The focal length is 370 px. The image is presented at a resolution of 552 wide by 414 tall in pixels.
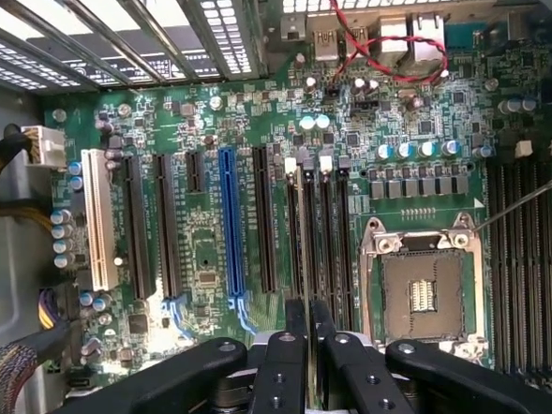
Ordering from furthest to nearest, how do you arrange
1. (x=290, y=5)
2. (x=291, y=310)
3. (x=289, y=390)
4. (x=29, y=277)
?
(x=29, y=277) > (x=290, y=5) > (x=291, y=310) > (x=289, y=390)

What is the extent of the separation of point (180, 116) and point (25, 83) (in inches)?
3.42

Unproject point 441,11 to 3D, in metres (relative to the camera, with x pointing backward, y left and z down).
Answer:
(-0.197, -0.089, -0.105)

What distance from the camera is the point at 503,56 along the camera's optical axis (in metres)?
0.227

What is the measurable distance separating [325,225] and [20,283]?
18.4cm

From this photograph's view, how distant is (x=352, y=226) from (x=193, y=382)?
0.161 meters

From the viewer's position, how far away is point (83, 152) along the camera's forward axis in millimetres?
219

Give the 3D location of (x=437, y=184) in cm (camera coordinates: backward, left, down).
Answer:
(-22.4, -9.8, -1.3)

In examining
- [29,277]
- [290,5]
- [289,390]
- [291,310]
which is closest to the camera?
[289,390]

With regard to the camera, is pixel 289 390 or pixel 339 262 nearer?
pixel 289 390

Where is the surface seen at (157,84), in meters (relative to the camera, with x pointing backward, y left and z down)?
(-0.230, 0.074, -0.076)

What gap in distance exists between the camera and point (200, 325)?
238mm

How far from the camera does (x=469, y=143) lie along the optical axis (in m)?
0.229

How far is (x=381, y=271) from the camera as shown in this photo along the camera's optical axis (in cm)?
23.1

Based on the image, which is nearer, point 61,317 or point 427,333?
point 61,317

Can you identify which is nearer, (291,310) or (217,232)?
(291,310)

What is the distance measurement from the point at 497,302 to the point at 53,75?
0.295 meters

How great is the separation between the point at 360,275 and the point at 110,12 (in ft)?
0.622

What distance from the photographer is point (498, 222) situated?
227mm

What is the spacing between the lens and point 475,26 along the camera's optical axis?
216 mm

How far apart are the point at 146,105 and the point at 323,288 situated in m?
0.161

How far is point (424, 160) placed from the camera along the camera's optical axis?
0.230 metres

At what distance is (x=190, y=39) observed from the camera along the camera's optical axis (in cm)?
17.3
